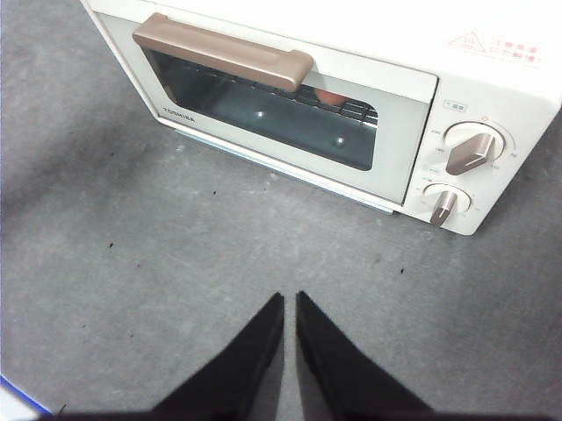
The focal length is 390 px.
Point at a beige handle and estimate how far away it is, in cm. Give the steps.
Pixel: (224, 53)
Edges: (217, 69), (227, 35)
Apparent size = sqrt((227 - 217)^2 + (69 - 35)^2) = 35 px
True size: about 2.5 cm
Depth = focal length * true size / apparent size = 390 * 2.5 / 35 = 27.9 cm
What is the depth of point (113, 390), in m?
0.359
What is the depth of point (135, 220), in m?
0.439
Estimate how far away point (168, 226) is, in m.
0.431
